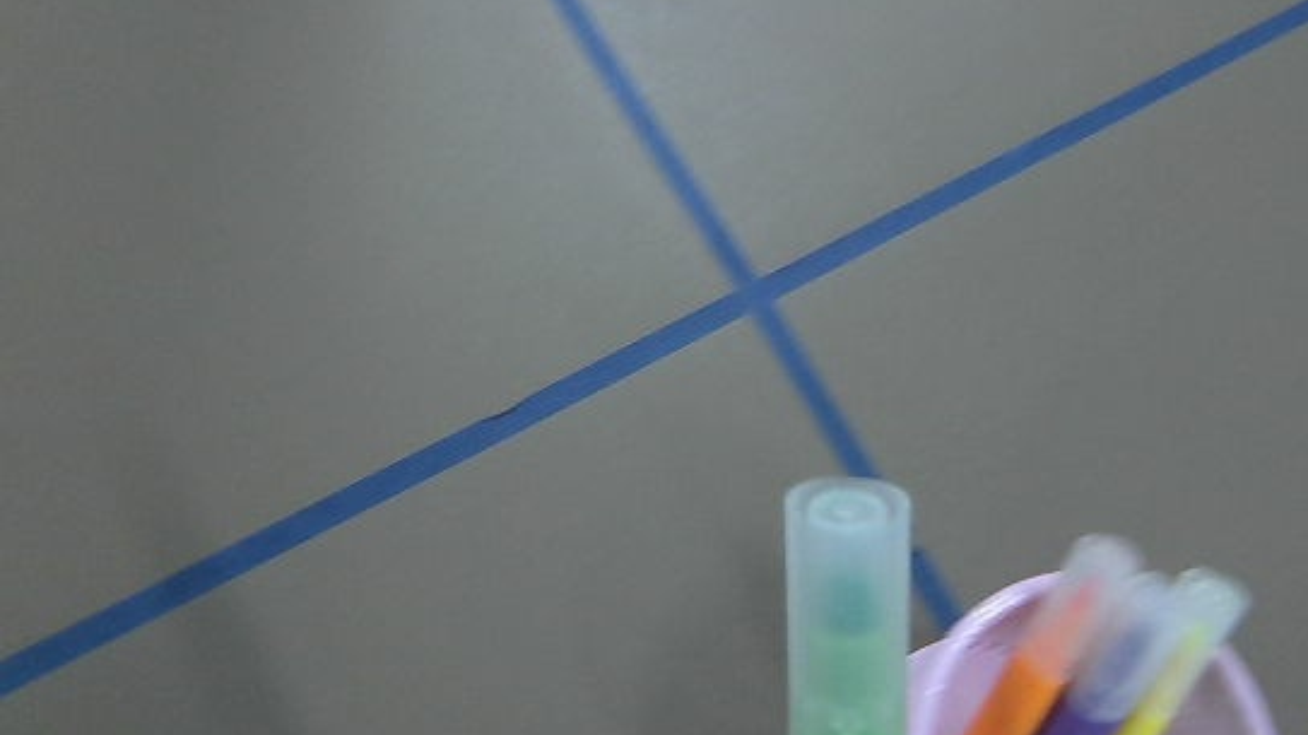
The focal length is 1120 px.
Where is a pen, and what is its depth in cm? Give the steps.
Position in the image: (849, 524)
Endpoints: (788, 648), (906, 648)
Span in the image = 906 − 788 = 118 px
Actual span ≈ 1.5 cm
Depth = focal length × actual span / span in the image = 1120 × 1.5 / 118 = 14.2 cm
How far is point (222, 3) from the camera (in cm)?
45.5
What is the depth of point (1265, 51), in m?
0.515
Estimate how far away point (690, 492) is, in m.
0.380
